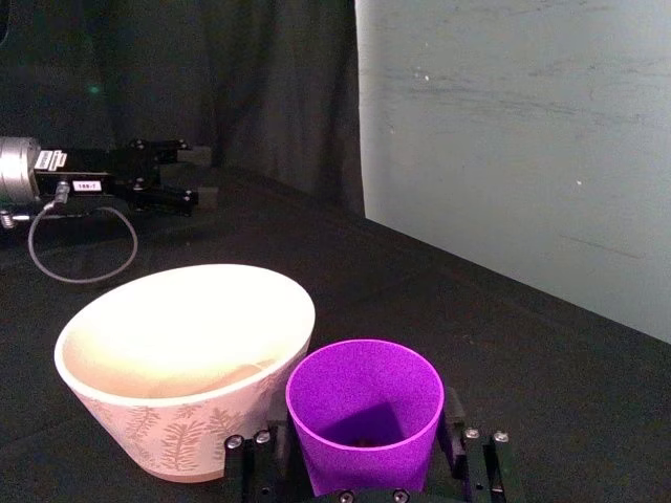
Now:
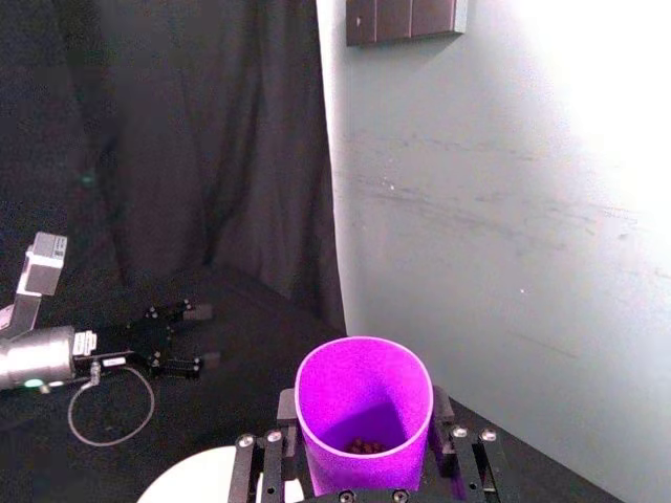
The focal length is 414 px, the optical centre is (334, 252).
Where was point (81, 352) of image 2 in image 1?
[45, 167]
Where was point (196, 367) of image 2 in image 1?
[187, 198]
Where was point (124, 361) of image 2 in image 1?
[99, 187]
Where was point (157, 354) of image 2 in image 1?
[140, 179]
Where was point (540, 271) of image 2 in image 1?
[604, 155]
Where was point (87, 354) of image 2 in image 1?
[52, 170]
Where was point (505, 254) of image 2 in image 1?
[561, 138]
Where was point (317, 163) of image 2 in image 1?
[341, 52]
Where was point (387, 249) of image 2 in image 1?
[417, 154]
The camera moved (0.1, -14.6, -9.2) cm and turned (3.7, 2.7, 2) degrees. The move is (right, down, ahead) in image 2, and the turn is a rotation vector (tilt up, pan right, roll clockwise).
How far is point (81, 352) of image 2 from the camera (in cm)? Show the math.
Same point in image 1: (45, 167)
Lens distortion: small
Without the rotation = (45, 167) rotated by (-3.7, -2.7, -2) degrees = (16, 203)
Disparity in y = 203 - 352 = -149 px
Pixels from centre = 203 - 252 = -49 px
Depth = (focal length * move down - pixels from centre * move ahead) / disparity = (414 * (-14.6) - (-49) * (-9.2)) / (-149) = (-6044.4 - 450.8) / (-149) = -6495.2 / (-149) = 43.6 cm
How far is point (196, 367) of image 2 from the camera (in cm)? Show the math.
Same point in image 1: (187, 198)
Lens distortion: small
Without the rotation = (187, 198) rotated by (-3.7, -2.7, -2) degrees = (164, 230)
Disparity in y = 230 - 367 = -137 px
Pixels from centre = 230 - 252 = -22 px
Depth = (focal length * move down - pixels from centre * move ahead) / disparity = (414 * (-14.6) - (-22) * (-9.2)) / (-137) = (-6044.4 - 202.4) / (-137) = -6246.8 / (-137) = 45.6 cm
